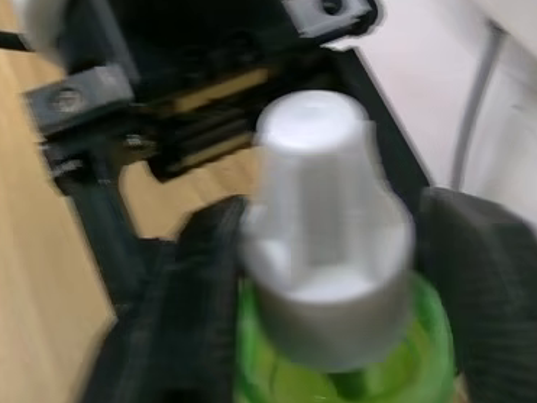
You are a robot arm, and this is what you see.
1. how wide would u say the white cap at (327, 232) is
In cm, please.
2.6 centimeters wide.
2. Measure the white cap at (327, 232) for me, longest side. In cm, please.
Best guess, 4.4 centimeters.
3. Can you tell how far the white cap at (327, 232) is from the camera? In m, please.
Approximately 0.081 meters.
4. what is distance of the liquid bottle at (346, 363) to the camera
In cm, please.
Maybe 8.9 centimeters.
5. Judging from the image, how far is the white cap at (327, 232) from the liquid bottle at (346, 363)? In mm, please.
About 23 millimeters.
